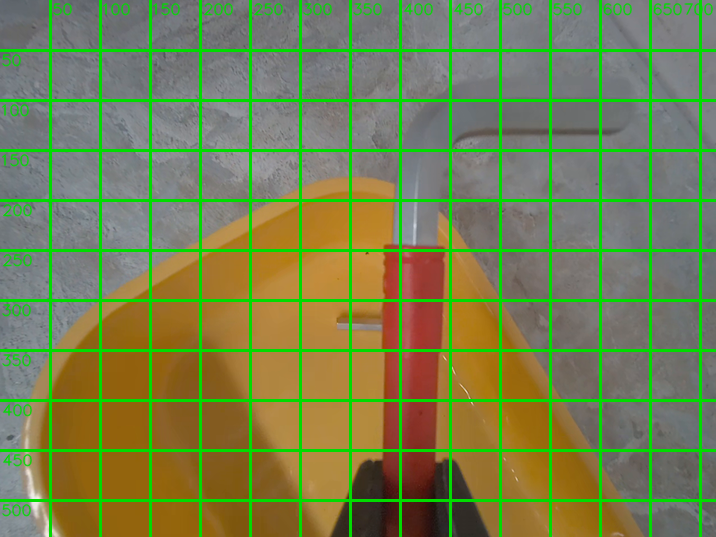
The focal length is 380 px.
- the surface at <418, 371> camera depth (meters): 0.09
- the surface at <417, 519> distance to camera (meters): 0.08
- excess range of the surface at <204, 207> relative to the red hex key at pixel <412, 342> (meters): 0.14
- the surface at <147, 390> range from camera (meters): 0.20
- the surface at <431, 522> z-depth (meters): 0.08
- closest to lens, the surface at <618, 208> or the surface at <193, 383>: surface at <193, 383>
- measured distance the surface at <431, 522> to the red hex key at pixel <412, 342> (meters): 0.03
